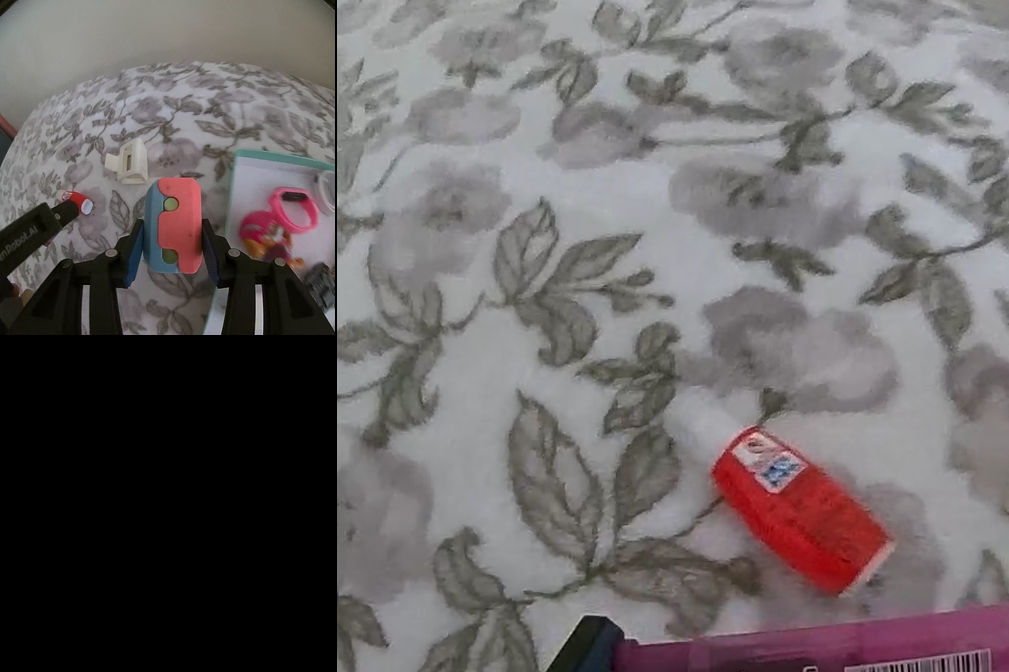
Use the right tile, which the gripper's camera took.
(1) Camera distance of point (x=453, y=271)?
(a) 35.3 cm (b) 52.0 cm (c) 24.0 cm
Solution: c
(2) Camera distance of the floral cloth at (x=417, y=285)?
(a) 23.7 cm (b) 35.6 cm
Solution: a
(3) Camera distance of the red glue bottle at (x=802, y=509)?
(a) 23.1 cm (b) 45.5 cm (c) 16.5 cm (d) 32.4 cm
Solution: c
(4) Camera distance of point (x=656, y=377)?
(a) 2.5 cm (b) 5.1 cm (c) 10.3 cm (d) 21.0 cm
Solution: d
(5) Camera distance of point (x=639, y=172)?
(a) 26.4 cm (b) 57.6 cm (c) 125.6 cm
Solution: a
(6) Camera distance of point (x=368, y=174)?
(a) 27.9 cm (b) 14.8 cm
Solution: a
